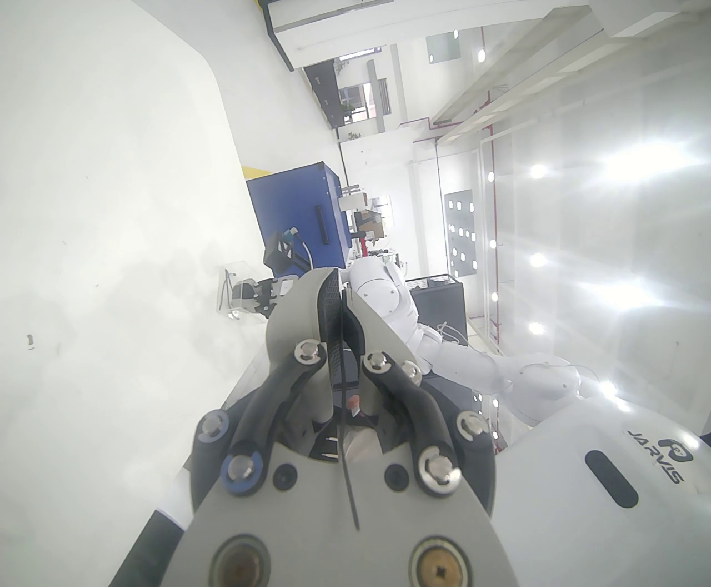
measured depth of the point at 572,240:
392.7 centimeters
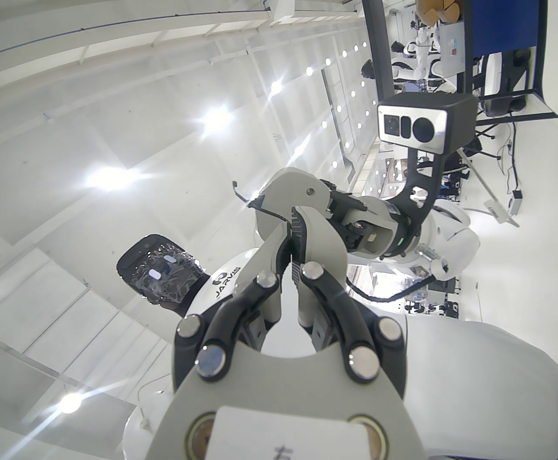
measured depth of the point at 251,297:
7.7 centimeters
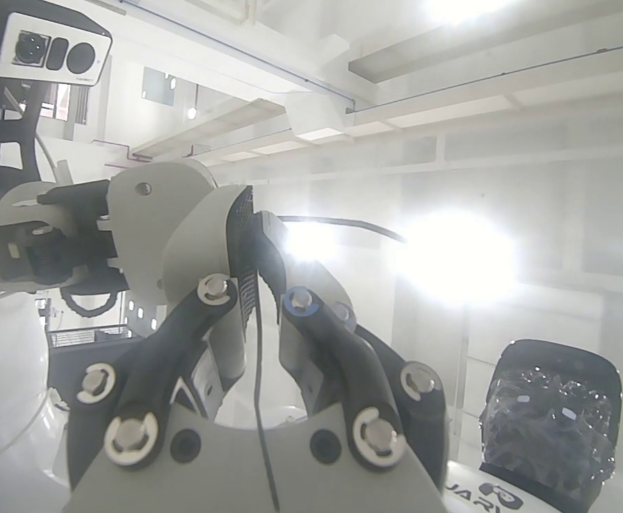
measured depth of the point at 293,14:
474.7 centimeters
